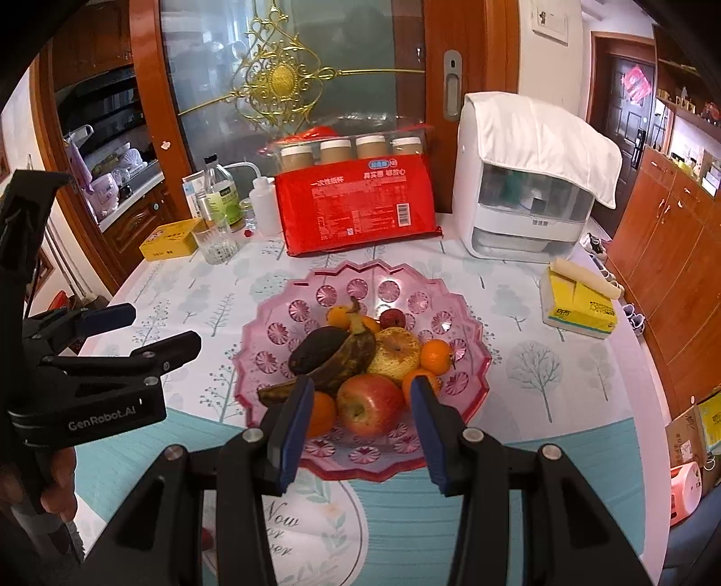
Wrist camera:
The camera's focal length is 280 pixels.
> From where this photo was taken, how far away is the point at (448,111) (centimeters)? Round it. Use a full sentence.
Measured from the camera, the point at (448,111) is 44 cm away.
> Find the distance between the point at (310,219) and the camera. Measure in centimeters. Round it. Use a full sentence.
The point at (310,219) has a depth from the camera of 45 cm.
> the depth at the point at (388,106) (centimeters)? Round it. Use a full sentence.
The estimated depth of the point at (388,106) from the camera is 48 cm.
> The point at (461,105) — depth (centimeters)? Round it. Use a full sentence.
The estimated depth of the point at (461,105) from the camera is 42 cm.
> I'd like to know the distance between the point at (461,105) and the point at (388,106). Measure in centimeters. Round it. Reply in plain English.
Straight-line distance, the point at (461,105) to the point at (388,106): 16 cm.
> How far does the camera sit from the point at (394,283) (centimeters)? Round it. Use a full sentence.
From the lens, the point at (394,283) is about 37 cm away.
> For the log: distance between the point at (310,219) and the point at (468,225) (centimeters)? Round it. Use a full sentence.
The straight-line distance between the point at (310,219) and the point at (468,225) is 27 cm.
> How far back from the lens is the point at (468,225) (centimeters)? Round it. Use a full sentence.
Seen from the camera, the point at (468,225) lies at a depth of 44 cm.
